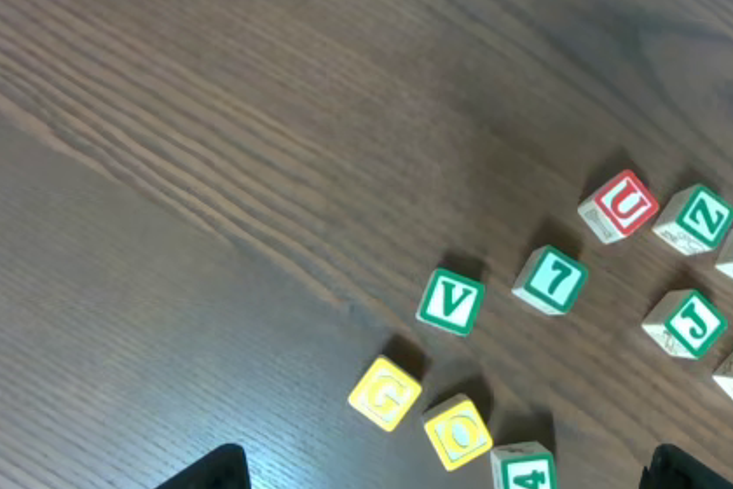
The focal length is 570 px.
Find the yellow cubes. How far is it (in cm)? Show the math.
Location: (456, 430)
Opposite edges: (441, 404), (472, 459)
Span in the image = √((472 − 441)² + (459 − 404)²) = 63 px
True span ≈ 3.4 cm
Depth = focal length × true span ÷ span in the image = 570 × 3.4 ÷ 63 = 30.8 cm
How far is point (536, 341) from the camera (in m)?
0.349
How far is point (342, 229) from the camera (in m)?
0.343
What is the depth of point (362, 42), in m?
0.354
